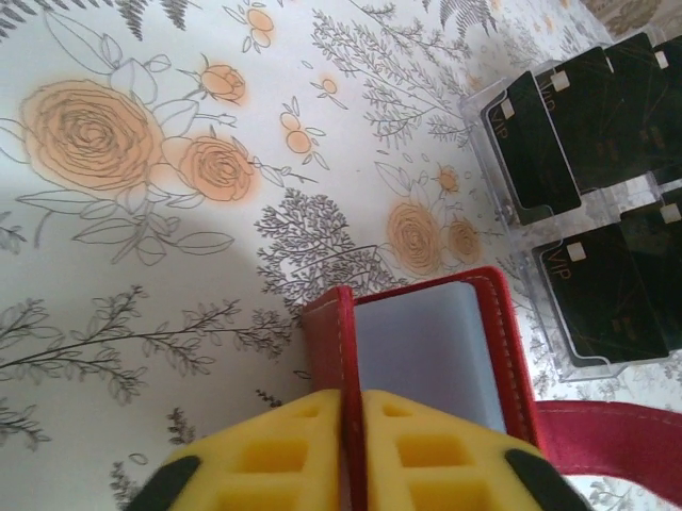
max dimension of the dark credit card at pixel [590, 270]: 0.082 m
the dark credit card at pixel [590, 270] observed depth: 0.260 m
